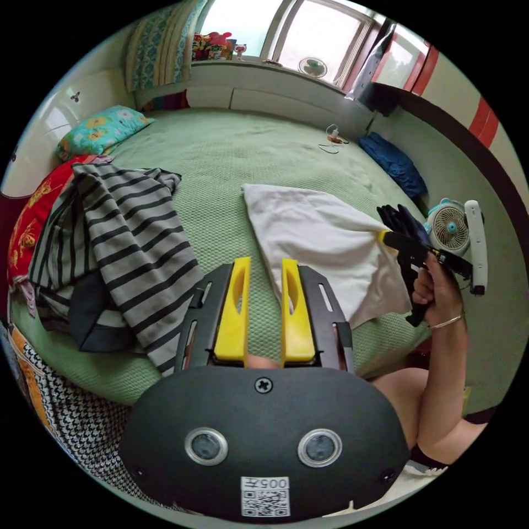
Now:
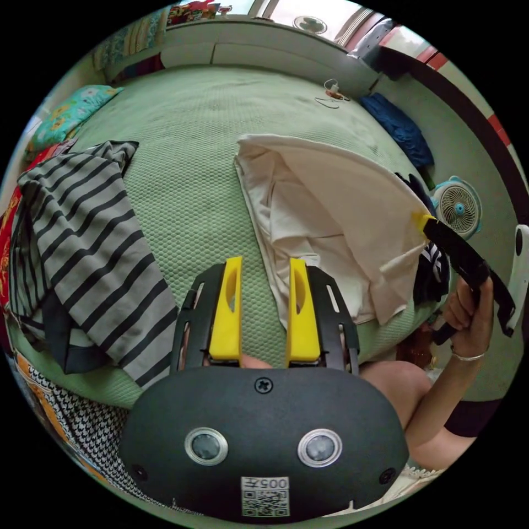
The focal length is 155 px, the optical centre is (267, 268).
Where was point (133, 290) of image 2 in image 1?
[177, 284]
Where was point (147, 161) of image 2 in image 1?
[190, 192]
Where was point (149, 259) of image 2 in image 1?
[194, 263]
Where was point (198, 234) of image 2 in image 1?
[232, 251]
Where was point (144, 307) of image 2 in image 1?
[183, 300]
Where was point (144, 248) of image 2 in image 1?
[191, 254]
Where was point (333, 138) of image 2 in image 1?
[333, 181]
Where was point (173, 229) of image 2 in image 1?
[213, 245]
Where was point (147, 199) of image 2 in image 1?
[191, 221]
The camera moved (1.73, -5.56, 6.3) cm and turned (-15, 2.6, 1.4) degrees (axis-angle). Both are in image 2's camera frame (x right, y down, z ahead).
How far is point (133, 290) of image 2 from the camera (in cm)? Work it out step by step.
In image 1: (177, 284)
Lens distortion: too large to triangulate
Depth ≈ 15.5 cm
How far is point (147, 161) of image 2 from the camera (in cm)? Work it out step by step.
In image 1: (190, 192)
Lens distortion: too large to triangulate
Depth ≈ 19.4 cm
